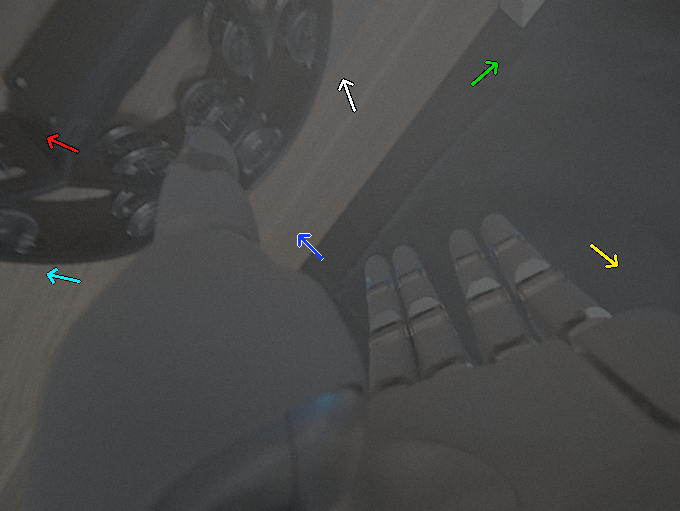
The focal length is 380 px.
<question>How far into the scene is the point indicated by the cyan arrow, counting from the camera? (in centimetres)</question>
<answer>30.3cm.</answer>
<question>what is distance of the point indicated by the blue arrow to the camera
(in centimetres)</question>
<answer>57.9cm.</answer>
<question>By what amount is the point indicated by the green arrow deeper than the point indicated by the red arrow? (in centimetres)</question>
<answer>31.4cm.</answer>
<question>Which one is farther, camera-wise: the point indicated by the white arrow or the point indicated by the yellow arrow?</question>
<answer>The point indicated by the yellow arrow.</answer>
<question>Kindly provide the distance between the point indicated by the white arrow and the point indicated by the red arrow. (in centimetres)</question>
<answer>25.2cm.</answer>
